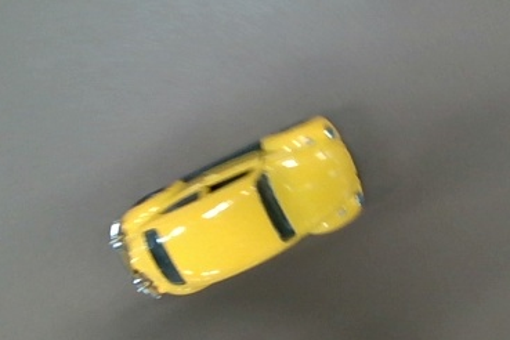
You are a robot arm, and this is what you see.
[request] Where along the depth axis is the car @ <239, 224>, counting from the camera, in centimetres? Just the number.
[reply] 21.4
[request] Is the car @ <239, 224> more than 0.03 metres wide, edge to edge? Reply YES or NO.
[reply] YES
